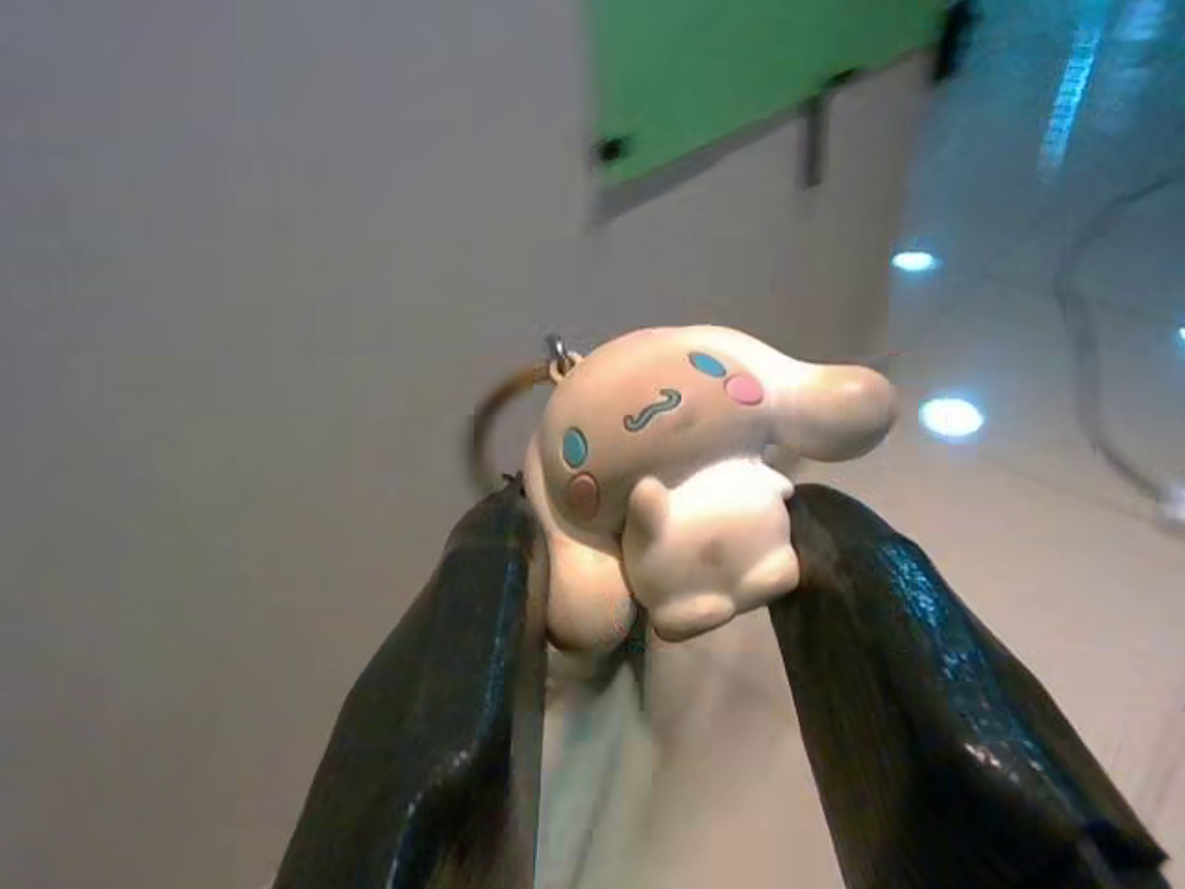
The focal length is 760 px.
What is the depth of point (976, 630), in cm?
6.7
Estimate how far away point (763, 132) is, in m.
0.796
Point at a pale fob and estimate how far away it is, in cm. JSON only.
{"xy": [656, 495], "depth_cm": 9.0}
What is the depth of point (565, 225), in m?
0.611
